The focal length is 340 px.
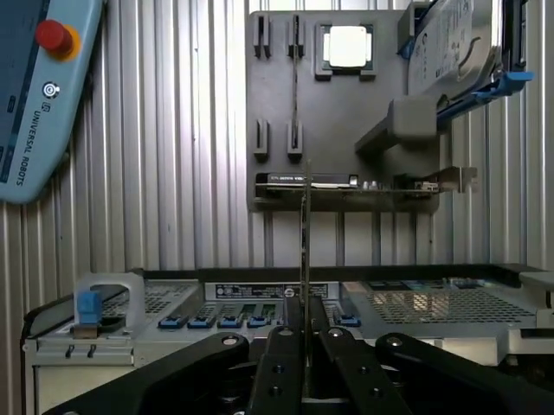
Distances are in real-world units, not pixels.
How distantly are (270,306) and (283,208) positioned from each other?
0.343 ft

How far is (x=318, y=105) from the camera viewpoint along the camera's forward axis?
1.200 ft

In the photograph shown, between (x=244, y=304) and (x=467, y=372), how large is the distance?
0.897 ft

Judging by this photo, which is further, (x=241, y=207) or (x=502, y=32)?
(x=241, y=207)

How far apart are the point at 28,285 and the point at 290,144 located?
0.338 m

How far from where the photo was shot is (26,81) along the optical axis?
34.9 centimetres

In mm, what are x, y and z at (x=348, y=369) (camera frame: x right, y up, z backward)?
(18, -40, -86)

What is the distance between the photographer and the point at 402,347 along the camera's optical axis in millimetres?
101

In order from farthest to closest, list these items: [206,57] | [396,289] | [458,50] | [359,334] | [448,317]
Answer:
[206,57] > [396,289] > [458,50] > [448,317] > [359,334]

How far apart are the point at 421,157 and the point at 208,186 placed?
0.769 ft

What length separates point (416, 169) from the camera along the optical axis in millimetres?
364

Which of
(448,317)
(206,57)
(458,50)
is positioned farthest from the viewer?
(206,57)

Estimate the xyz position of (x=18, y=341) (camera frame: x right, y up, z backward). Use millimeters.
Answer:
(-295, -150, -386)

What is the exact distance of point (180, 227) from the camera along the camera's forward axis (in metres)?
0.380

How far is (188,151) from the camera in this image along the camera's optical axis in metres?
0.379

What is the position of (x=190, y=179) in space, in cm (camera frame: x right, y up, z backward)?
(-9.5, 3.6, -37.9)

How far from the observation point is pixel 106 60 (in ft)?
1.245

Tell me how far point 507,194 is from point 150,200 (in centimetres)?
39.5

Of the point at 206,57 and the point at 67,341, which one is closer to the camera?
the point at 67,341

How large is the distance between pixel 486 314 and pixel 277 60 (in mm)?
307

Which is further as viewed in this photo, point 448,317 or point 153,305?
point 153,305

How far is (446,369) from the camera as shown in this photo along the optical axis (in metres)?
0.089

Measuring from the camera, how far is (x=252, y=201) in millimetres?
374
